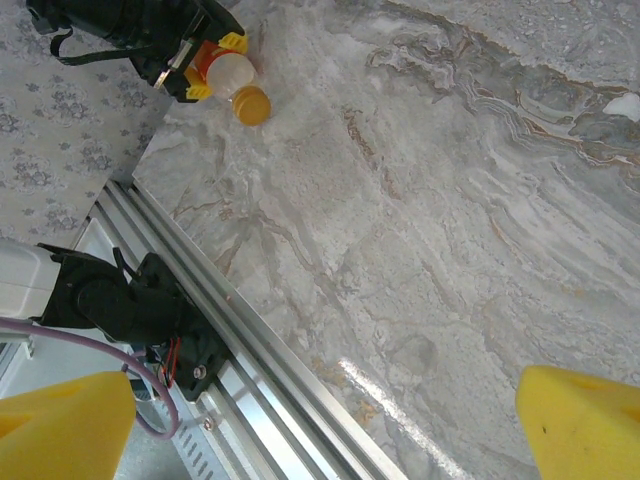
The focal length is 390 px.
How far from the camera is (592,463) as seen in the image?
0.070 metres

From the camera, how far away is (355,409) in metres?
0.306

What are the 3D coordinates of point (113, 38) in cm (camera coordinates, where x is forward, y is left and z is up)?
(35.4, 19.1, 18.5)

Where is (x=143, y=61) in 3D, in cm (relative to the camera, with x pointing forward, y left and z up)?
(40.6, 18.7, 18.8)

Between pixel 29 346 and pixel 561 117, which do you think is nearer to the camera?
pixel 561 117

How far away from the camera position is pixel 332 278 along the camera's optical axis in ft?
1.142

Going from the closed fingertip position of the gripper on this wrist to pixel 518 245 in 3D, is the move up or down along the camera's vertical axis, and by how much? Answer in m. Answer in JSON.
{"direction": "up", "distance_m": 0.032}

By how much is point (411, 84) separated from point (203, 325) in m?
0.316

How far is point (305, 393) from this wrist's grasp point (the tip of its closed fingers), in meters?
0.262

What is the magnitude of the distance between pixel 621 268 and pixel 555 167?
0.079 metres

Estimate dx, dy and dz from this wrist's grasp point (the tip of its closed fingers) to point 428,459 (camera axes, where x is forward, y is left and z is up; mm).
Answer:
(174, -73, -116)

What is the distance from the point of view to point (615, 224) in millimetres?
242

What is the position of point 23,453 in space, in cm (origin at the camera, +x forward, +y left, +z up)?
(6.1, 4.7, -3.4)

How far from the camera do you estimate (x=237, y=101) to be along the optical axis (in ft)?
1.400

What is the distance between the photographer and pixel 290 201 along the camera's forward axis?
39.9 centimetres

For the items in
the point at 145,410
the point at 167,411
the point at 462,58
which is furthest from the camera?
the point at 145,410

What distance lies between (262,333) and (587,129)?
313 mm

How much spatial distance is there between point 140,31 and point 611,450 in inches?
16.96

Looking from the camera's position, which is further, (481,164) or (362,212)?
(362,212)

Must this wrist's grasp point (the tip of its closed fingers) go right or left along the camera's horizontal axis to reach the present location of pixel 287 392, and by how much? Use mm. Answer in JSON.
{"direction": "left", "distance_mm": 31}

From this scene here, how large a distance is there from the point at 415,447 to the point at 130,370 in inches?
13.60

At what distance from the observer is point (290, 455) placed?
1.076ft

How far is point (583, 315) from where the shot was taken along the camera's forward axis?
24.0cm

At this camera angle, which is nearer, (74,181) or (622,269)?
(622,269)

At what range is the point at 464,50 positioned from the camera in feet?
1.088

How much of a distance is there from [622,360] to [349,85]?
319 millimetres

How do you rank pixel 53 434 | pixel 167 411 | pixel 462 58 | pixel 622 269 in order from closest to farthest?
pixel 53 434
pixel 622 269
pixel 462 58
pixel 167 411
